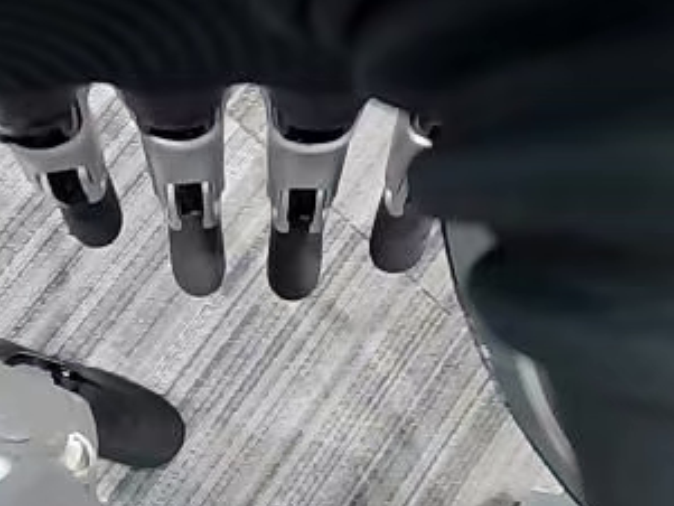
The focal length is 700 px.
Tell me the distance between the camera and the spot at pixel x=292, y=1.

~6.9 centimetres.

Is it the spot at pixel x=294, y=417 or the spot at pixel x=77, y=30 that's closer to the camera?

The spot at pixel x=77, y=30.

For this image, is the spot at pixel x=314, y=1 less than 5 centimetres away from the camera? Reply YES or NO.

NO.

